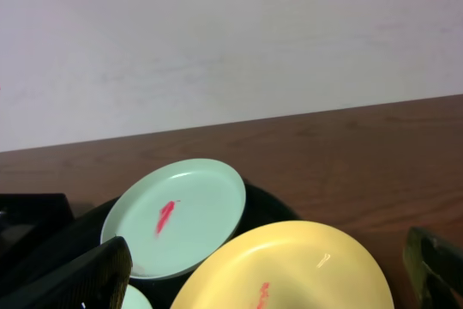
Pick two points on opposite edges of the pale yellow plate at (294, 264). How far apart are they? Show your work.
Physical size ≈ 16.5 cm
Edge pixels: (201, 264), (377, 264)
Size in pixels = 377 − 201 = 176 px
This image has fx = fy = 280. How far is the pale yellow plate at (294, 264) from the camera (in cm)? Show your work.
Depth = focal length × physical size ÷ size in pixels = 280 × 16.5 ÷ 176 = 26.2 cm
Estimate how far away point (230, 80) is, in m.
0.564
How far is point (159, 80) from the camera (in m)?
0.565
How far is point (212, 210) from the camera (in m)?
0.351
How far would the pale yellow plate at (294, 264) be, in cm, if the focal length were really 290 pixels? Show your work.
Depth = focal length × physical size ÷ size in pixels = 290 × 16.5 ÷ 176 = 27.2 cm
